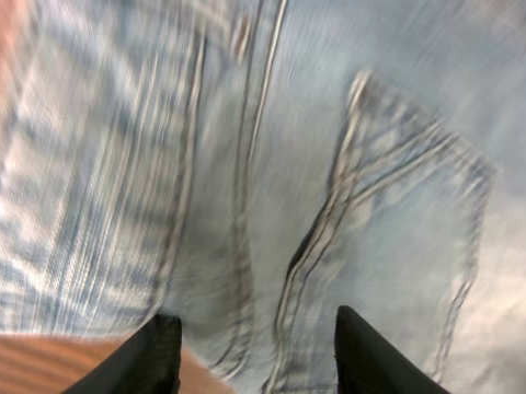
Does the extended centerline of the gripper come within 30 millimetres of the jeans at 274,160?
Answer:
yes
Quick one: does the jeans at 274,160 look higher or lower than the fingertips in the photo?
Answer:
higher
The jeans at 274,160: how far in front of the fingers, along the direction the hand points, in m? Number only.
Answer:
0.076
